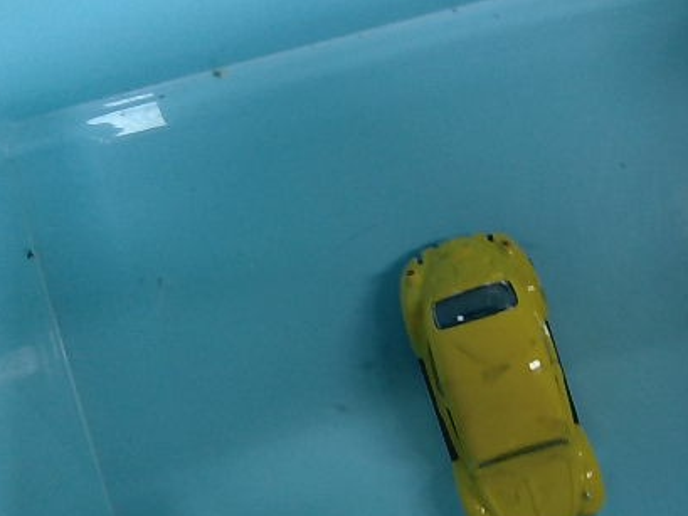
Which is closer: the point at (x=433, y=328), the point at (x=44, y=298)?
=> the point at (x=433, y=328)
The point at (x=672, y=508) closer than 10 cm to the lens? True or false?
=> false
camera to the point at (x=670, y=27) distance pls
=> around 26.3 cm
So how far is the point at (x=44, y=298) from the point at (x=621, y=483)?
=> around 21.7 cm
How far back from the lens is the point at (x=300, y=254)?
=> around 27.8 cm
